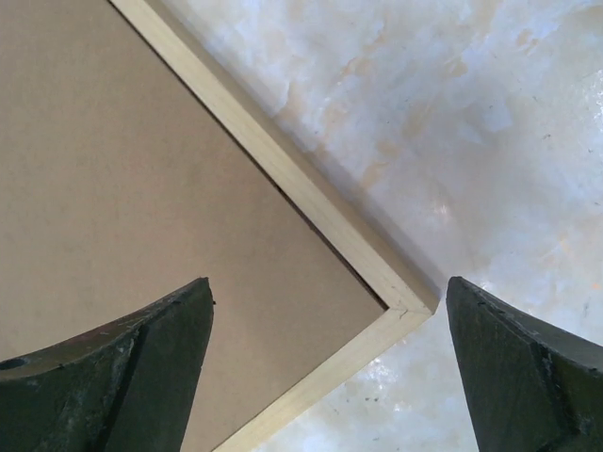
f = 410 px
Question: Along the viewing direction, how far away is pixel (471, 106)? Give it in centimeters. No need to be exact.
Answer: Its depth is about 17 centimeters.

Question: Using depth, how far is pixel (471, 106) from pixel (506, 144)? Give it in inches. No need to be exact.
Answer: About 1 inch.

